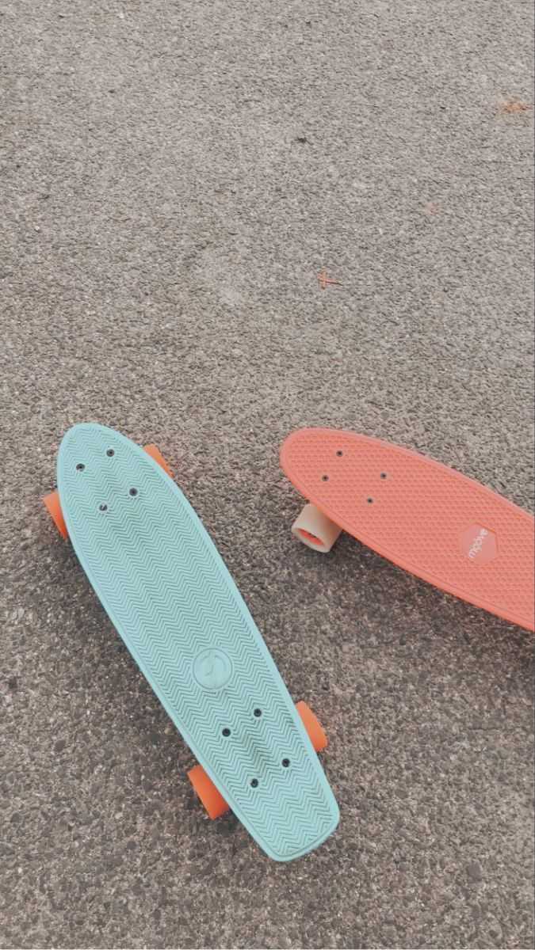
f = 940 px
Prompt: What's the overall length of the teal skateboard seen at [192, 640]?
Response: 21.3 inches.

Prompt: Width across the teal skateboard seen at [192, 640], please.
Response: 5.3 inches.

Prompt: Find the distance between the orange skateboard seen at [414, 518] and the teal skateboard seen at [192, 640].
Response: 12.2 inches.

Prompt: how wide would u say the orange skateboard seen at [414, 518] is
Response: 5.2 inches.

